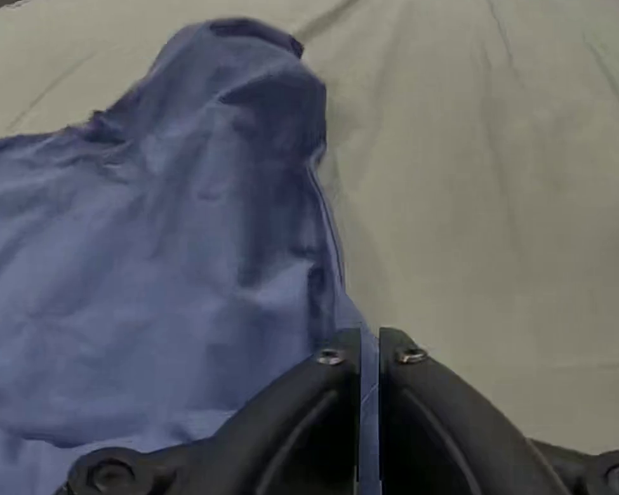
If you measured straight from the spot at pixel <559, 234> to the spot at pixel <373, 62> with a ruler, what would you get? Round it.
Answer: 21 cm
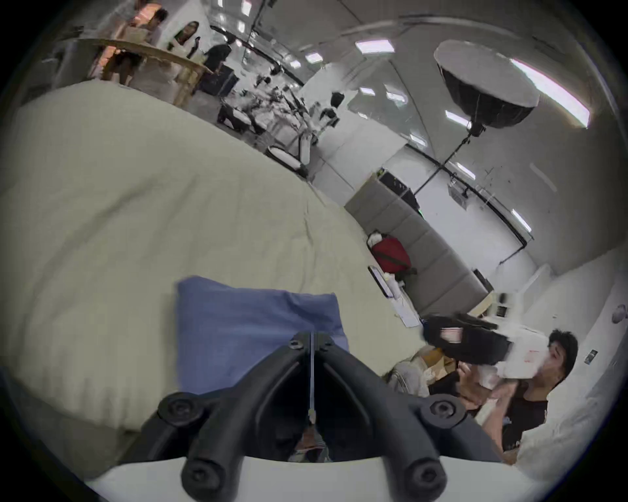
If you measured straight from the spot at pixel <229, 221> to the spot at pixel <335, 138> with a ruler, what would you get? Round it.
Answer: 374 cm
